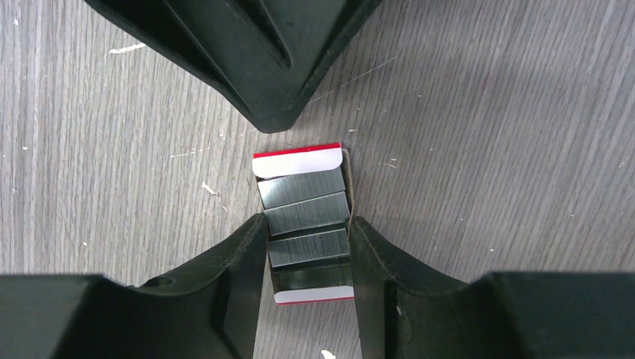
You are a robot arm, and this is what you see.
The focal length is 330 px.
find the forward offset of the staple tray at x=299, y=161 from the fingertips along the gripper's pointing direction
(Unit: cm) Approx. 1.1 centimeters.
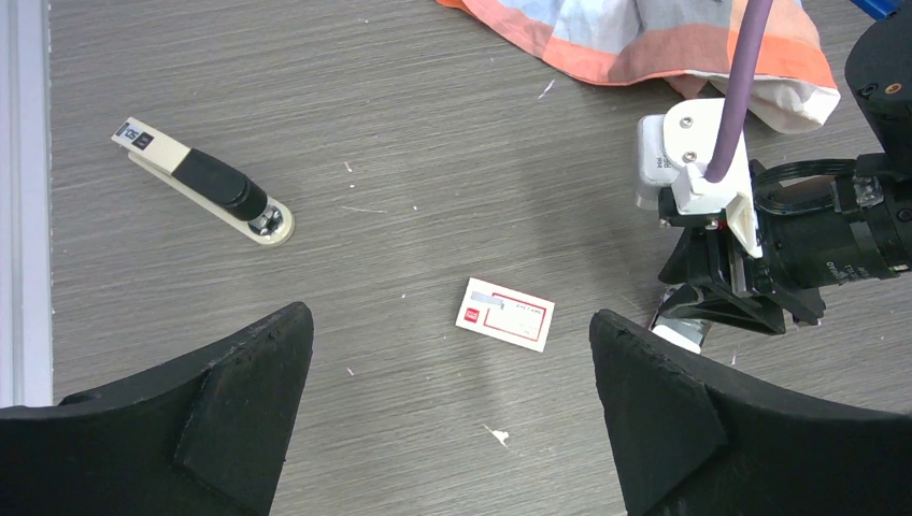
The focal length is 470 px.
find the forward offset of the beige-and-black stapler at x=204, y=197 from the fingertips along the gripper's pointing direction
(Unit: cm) Approx. 15.0 centimeters.
